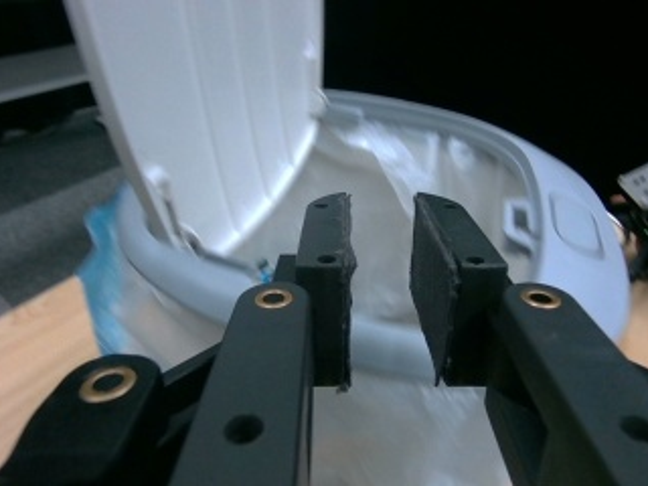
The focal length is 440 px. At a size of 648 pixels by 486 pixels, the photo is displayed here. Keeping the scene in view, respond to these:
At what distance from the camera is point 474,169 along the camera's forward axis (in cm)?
25.7

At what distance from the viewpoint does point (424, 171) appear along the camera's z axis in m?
0.267

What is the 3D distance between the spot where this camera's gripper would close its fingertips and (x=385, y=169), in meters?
0.167

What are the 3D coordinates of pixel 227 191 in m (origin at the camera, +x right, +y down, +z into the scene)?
(-0.042, -0.023, 0.196)

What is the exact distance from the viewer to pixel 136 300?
16.7 centimetres

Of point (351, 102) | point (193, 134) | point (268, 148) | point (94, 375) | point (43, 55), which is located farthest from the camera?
point (43, 55)

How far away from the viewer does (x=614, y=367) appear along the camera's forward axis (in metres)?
0.058

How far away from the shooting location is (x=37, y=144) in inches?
76.90

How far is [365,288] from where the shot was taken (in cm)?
30.8

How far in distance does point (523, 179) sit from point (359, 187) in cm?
10.8

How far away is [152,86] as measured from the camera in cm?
13.8

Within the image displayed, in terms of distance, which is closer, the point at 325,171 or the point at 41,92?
the point at 325,171

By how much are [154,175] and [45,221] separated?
66.34 inches

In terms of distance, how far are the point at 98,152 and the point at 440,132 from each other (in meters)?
2.004

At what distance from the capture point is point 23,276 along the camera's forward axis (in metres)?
1.364

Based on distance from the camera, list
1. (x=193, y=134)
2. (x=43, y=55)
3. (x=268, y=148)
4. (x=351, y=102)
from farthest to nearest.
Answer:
(x=43, y=55), (x=351, y=102), (x=268, y=148), (x=193, y=134)

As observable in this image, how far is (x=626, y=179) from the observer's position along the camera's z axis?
482 millimetres

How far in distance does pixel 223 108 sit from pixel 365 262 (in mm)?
155

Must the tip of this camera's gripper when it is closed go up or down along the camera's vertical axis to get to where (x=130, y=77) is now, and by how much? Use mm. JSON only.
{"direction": "up", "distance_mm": 42}

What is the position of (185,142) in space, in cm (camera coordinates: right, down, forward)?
(-5.0, -3.6, 16.1)

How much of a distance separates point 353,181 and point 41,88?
1971 millimetres

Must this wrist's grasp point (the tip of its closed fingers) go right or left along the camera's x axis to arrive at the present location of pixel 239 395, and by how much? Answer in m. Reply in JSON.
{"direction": "left", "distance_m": 0.022}

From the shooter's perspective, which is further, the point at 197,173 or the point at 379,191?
the point at 379,191

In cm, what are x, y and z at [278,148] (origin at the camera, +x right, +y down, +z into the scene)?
(-2.4, -5.0, 23.7)

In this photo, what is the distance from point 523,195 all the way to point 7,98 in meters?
2.054

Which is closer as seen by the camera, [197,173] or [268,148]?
[197,173]

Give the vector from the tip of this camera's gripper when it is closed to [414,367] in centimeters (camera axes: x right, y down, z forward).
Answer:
(1.5, 4.1, 2.0)
